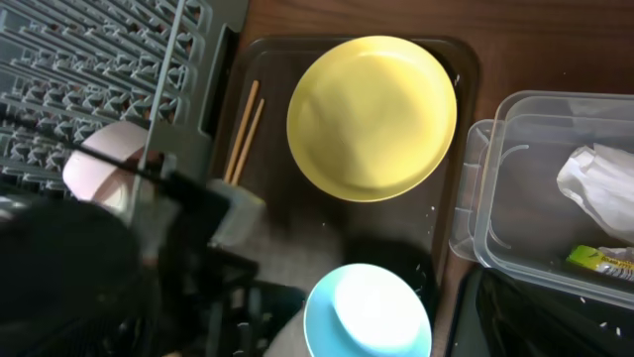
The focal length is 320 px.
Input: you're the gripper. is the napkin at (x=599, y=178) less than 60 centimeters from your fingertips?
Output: yes
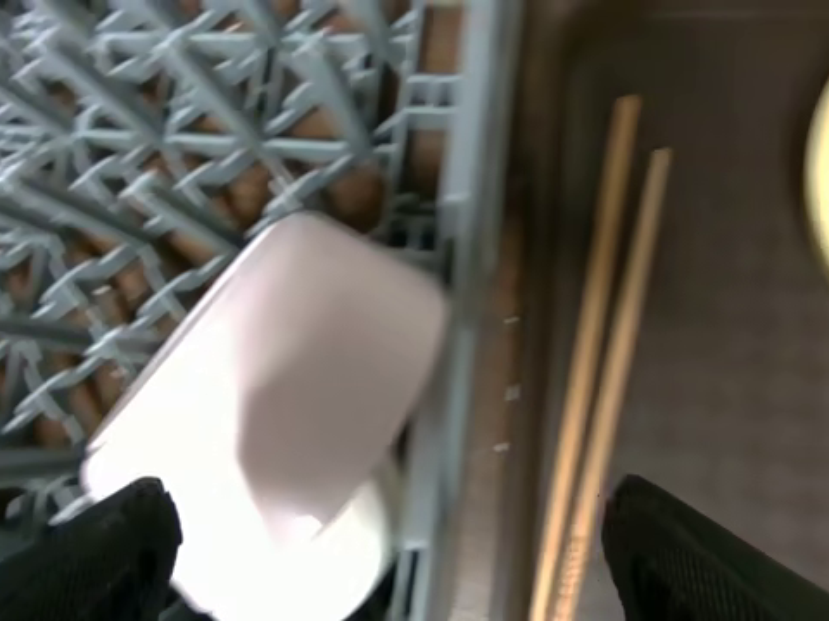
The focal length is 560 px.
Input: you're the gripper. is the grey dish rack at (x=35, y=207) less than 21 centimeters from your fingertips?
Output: no
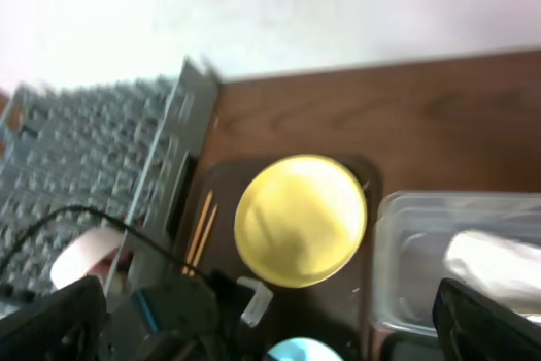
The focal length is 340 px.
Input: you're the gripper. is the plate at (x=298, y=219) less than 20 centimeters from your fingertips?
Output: no
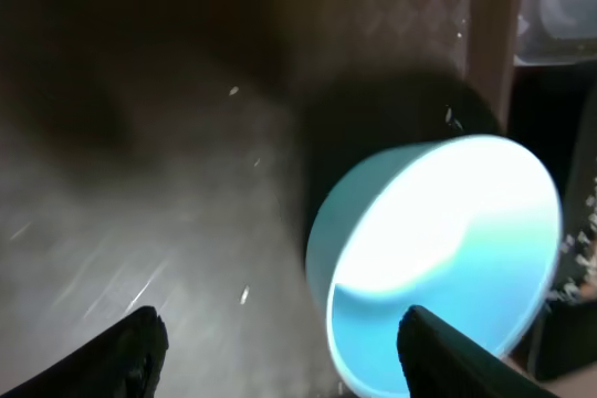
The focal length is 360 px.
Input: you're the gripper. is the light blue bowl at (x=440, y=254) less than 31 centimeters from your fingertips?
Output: yes
